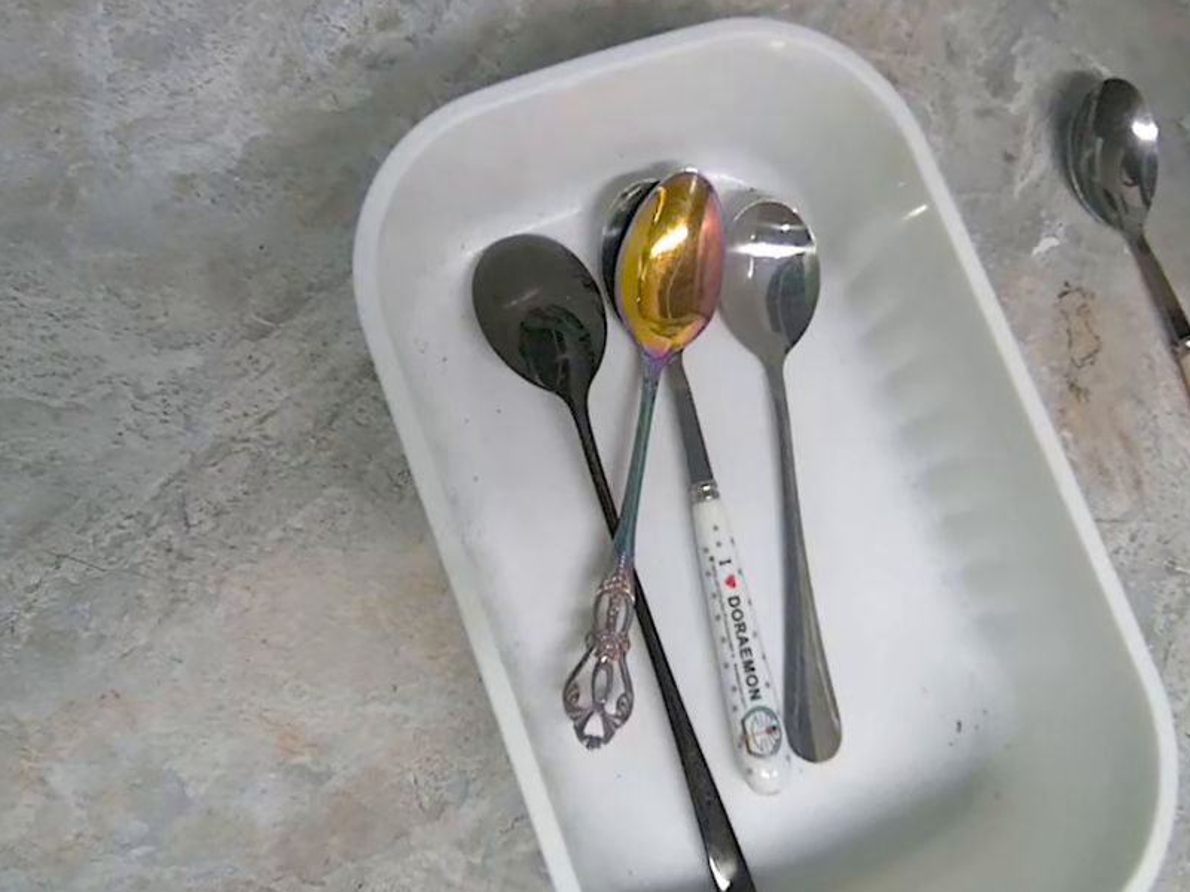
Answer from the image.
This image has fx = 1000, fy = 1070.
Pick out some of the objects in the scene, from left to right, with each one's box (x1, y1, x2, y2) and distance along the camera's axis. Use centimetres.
- gold spoon: [564, 171, 724, 749]; 30.7 cm
- silver spoon: [601, 181, 790, 794]; 29.8 cm
- silver spoon: [721, 199, 842, 763]; 32.1 cm

